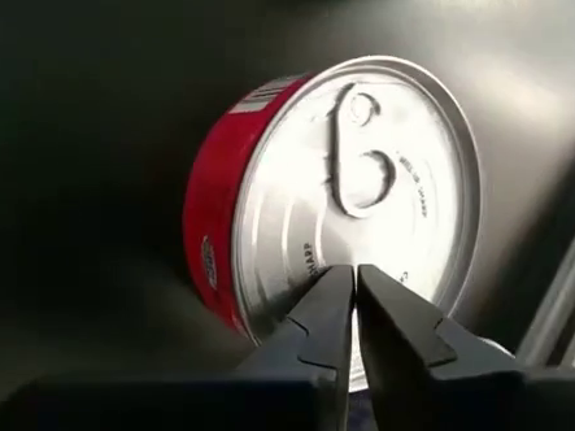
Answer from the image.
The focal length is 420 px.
The point at x=184, y=38 vs the point at x=484, y=351, which is nearer the lens?
A) the point at x=184, y=38 B) the point at x=484, y=351
B
The point at x=487, y=140 vs the point at x=143, y=271, which is nearer the lens?
A) the point at x=143, y=271 B) the point at x=487, y=140
A
Not the pixel distance, the real one: how far is the point at x=484, y=351 from the point at x=184, y=256?
A) 18.9 cm B) 7.5 cm C) 11.9 cm D) 4.7 cm
B
Quick check: how far is the point at x=487, y=140 from the point at x=143, y=271?
A) 22.9 cm B) 61.6 cm C) 37.6 cm D) 14.0 cm
D
What's the range from the camera to the point at x=275, y=0?
A) 3.1 cm B) 1.6 cm C) 5.9 cm D) 11.3 cm
D
Less than 9 cm from the camera: is that where the point at x=216, y=335 is?
A) Yes B) No
B
From this vantage point, how far off is the point at x=184, y=256?
A) 6.9 cm B) 11.1 cm
B
